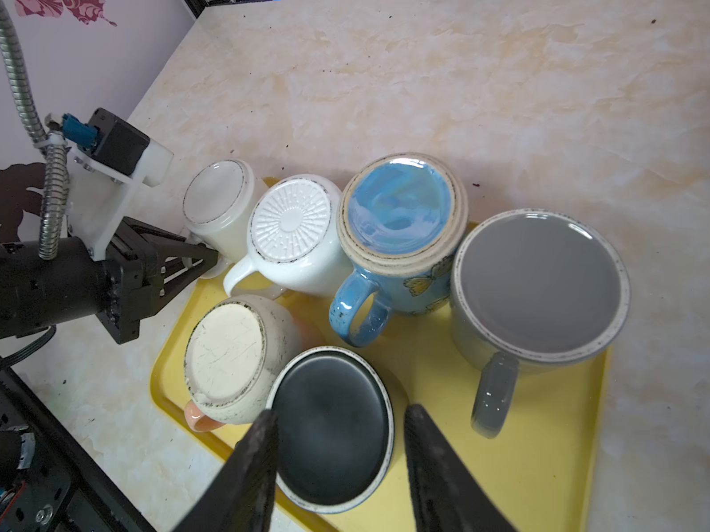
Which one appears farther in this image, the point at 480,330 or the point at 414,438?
the point at 480,330

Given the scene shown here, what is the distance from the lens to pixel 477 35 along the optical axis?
1.222 ft

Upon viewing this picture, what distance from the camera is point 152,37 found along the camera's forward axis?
1.937ft

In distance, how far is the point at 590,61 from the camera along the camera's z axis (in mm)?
318

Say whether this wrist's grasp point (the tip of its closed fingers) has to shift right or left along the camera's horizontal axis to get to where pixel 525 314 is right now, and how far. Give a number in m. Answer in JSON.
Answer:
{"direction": "right", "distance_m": 0.089}

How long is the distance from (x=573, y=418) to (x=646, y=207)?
6.87 inches

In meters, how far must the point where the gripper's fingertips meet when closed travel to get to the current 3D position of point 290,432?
0.10

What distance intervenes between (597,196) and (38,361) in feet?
2.23

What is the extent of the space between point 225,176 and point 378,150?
0.18 m

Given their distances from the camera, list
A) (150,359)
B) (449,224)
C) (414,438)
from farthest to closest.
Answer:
(150,359) > (449,224) > (414,438)

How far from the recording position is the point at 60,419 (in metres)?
0.35

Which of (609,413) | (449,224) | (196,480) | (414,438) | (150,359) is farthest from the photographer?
(150,359)

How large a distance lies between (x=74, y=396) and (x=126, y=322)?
24.6 cm

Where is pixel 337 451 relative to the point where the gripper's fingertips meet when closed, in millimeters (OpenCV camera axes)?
(-4, 50, 74)

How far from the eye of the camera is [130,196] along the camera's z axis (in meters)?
0.20

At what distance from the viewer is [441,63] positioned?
14.68 inches

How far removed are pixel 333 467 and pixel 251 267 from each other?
0.15m

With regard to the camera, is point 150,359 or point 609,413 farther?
point 150,359

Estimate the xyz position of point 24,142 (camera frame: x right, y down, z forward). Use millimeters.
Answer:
(-570, -200, 473)

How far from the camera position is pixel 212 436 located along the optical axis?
0.29 metres

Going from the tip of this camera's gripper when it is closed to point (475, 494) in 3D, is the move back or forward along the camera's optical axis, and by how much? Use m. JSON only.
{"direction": "back", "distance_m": 0.032}

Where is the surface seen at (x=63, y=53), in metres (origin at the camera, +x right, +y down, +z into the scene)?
(-0.515, -0.351, 0.483)

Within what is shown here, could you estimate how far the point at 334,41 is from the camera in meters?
0.45

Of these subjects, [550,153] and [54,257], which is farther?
[550,153]

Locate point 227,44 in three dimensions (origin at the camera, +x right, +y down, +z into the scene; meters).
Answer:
(-0.240, -0.390, 0.530)

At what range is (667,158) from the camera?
26.8cm

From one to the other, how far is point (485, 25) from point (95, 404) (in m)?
0.64
